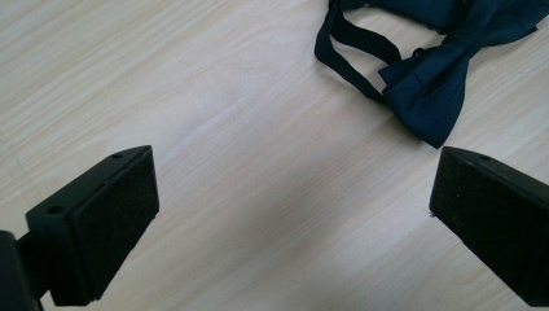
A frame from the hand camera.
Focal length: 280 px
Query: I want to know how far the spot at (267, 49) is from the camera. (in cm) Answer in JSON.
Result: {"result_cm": 17.9}
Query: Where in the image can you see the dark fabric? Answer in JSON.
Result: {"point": [434, 78]}
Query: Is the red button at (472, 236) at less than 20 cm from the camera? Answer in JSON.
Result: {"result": null}
